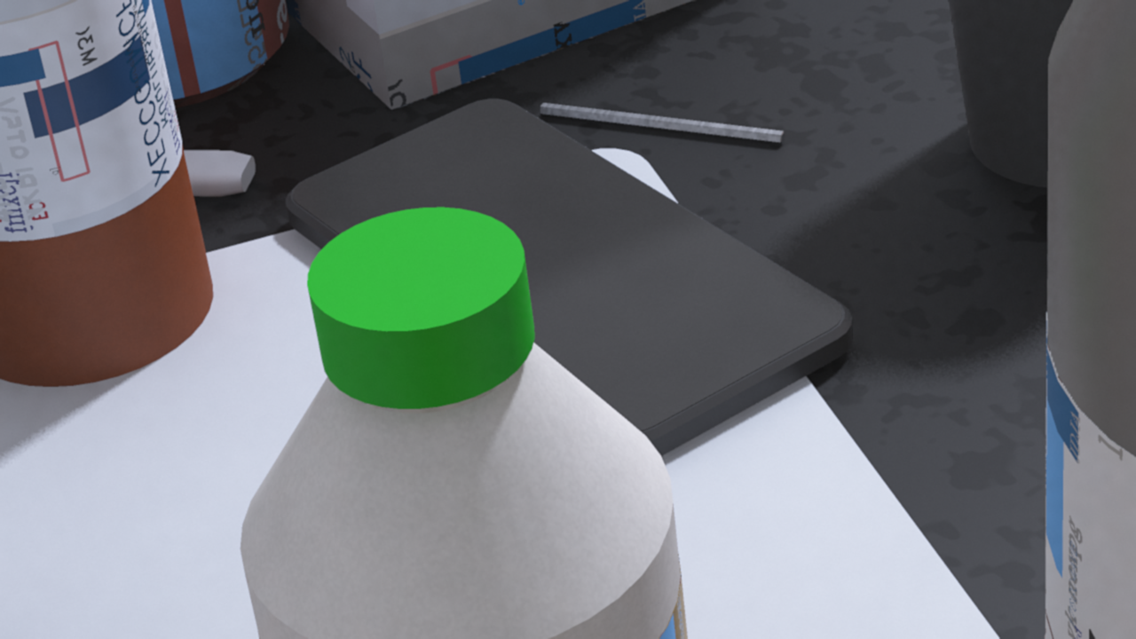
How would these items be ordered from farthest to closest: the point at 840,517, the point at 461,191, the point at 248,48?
1. the point at 248,48
2. the point at 461,191
3. the point at 840,517

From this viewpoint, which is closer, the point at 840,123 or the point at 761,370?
the point at 761,370

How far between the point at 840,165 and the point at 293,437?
0.288 metres

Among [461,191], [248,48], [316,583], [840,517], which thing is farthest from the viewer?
[248,48]

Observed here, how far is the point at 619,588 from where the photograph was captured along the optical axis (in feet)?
1.191

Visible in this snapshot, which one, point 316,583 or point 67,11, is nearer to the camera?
point 316,583

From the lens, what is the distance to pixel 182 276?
595 mm

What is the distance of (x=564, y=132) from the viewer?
26.11 inches

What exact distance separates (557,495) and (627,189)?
0.873 ft

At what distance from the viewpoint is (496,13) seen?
68.2cm

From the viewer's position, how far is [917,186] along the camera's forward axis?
626mm

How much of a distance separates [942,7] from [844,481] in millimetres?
203

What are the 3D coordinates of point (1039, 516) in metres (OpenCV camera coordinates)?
(0.095, 0.040, 0.523)

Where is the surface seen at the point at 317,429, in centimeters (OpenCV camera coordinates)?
(-3.5, 1.5, 36.6)

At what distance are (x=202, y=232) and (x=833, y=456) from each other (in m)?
0.183

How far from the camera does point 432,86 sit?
0.683m

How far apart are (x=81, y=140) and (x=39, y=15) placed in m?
0.031

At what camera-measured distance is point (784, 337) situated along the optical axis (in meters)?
0.565

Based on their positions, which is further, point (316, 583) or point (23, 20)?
point (23, 20)

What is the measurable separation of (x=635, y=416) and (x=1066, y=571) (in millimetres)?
228

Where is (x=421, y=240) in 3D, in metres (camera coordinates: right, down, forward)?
(-0.020, -0.011, 0.362)

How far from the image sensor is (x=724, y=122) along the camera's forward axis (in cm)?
65.9

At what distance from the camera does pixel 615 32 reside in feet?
2.307
